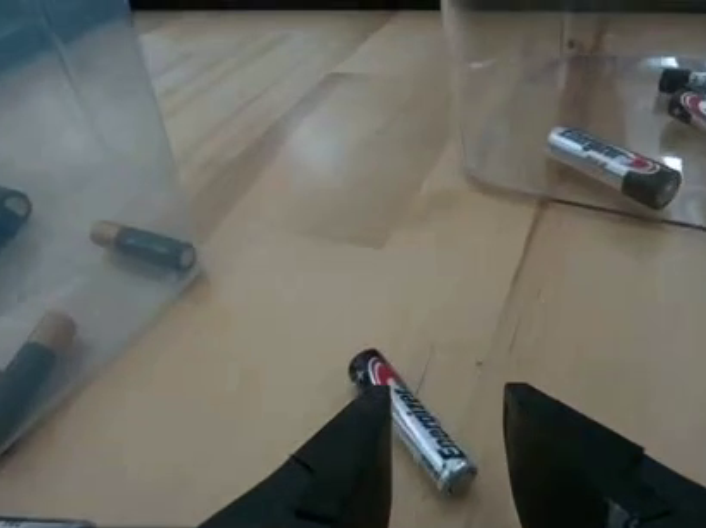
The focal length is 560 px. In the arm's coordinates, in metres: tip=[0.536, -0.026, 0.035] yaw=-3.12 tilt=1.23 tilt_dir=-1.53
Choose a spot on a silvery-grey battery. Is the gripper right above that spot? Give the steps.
Silvery-grey battery: at (438, 453)
Spot straight below the gripper: (440, 477)
Offset right in the image ≈ -0.001 m
Offset up in the image ≈ 0.005 m
Image right, in the arm's axes = (cos(yaw), sin(yaw)) = (cos(-3.12), sin(-3.12)) = (-1.000, -0.022)
Image up, in the arm's axes = (-sin(yaw), cos(yaw)) = (0.022, -1.000)
Move = offset right × image right + offset up × image up = -0.001 × (-1.000, -0.022) + 0.005 × (0.022, -1.000) = (0.001, -0.005) m
Goal = tip + move = (0.536, -0.026) + (0.001, -0.005) = (0.537, -0.031) m
Length of the move = √(0.001² + (-0.005)²) = 0.005 m
Lined up (within 0.02 m)? 0.005 < 0.02, so yes
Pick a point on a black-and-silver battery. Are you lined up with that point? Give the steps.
Black-and-silver battery: at (636, 174)
Spot straight below the gripper: (440, 477)
Offset right in the image ≈ 0.073 m
Offset up in the image ≈ 0.103 m
Image right, in the arm's axes = (cos(yaw), sin(yaw)) = (cos(-3.12), sin(-3.12)) = (-1.000, -0.022)
Image up, in the arm's axes = (-sin(yaw), cos(yaw)) = (0.022, -1.000)
Move = offset right × image right + offset up × image up = 0.073 × (-1.000, -0.022) + 0.103 × (0.022, -1.000) = (-0.071, -0.105) m
Goal = tip + move = (0.536, -0.026) + (-0.071, -0.105) = (0.465, -0.131) m
Length of the move = √((-0.071)² + (-0.105)²) = 0.127 m
Lined up (within 0.02 m)? 0.127 ≥ 0.02, so no
